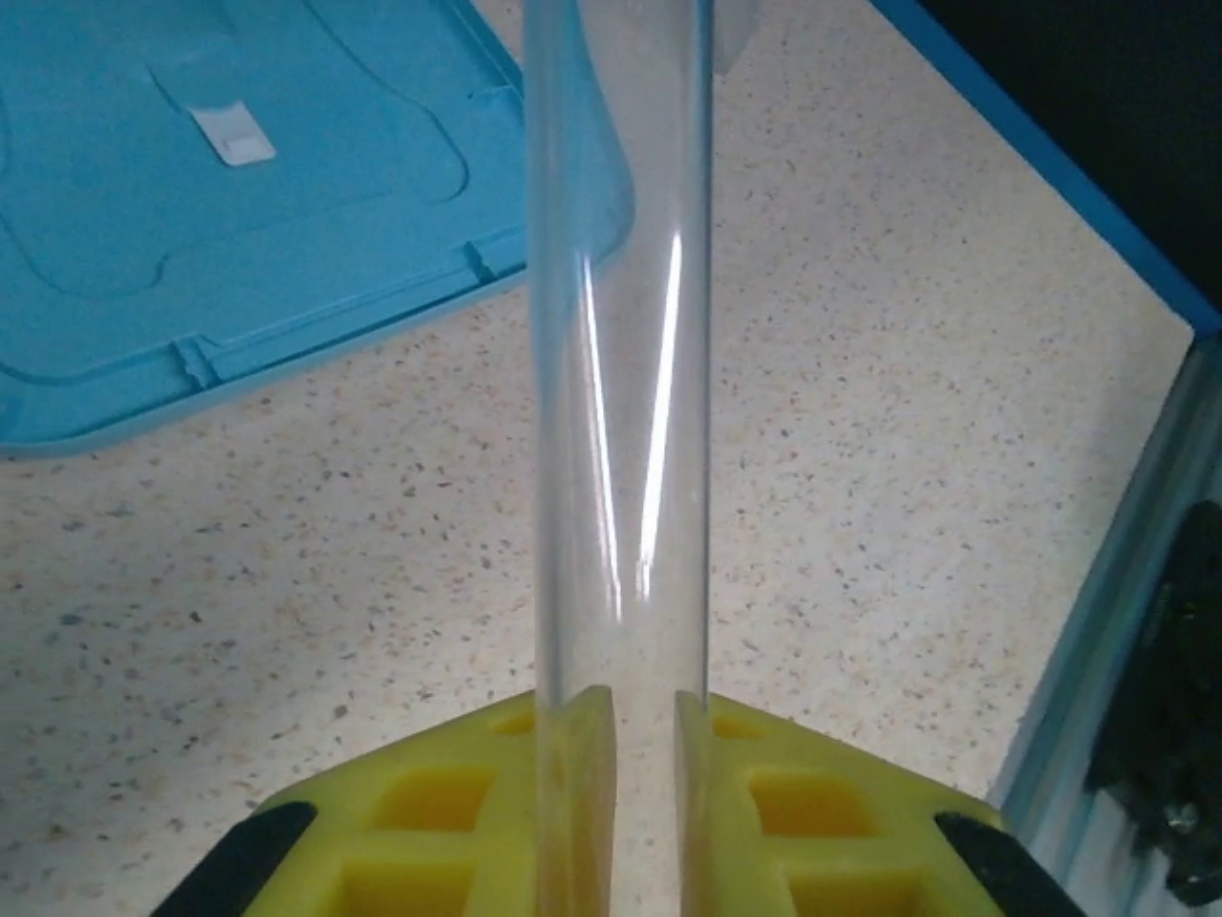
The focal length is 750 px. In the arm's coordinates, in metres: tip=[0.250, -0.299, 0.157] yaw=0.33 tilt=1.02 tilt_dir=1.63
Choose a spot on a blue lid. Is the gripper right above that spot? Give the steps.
Blue lid: pixel (249, 190)
Where the gripper would land: (421, 793)
Offset right in the picture ≈ -0.088 m
Offset up in the picture ≈ 0.192 m
Picture right, in the arm's axes = (cos(yaw), sin(yaw)) = (cos(0.33), sin(0.33)) = (0.946, 0.324)
Picture up, in the arm's axes = (-sin(yaw), cos(yaw)) = (-0.324, 0.946)
Move = offset right · picture right + offset up · picture up = -0.088 · (0.946, 0.324) + 0.192 · (-0.324, 0.946) = (-0.145, 0.153) m
New position = tip + move = (0.250, -0.299) + (-0.145, 0.153) = (0.105, -0.146) m
Distance to move = √((-0.145)² + 0.153²) = 0.211 m
Lined up (within 0.02 m)? 0.211 ≥ 0.02, so no
